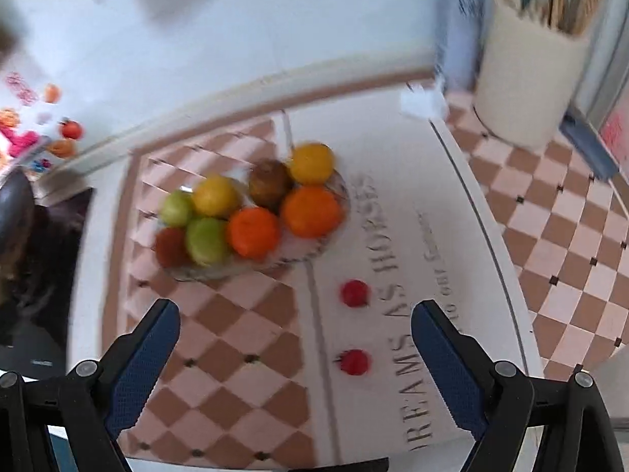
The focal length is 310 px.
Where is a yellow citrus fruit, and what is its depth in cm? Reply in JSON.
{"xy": [312, 161], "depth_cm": 37.1}
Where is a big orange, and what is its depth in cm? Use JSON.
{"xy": [312, 211], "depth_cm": 35.6}
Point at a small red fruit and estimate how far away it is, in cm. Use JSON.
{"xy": [354, 360], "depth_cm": 29.6}
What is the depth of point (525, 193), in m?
0.355
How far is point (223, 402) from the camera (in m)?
0.322
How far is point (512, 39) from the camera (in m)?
0.277
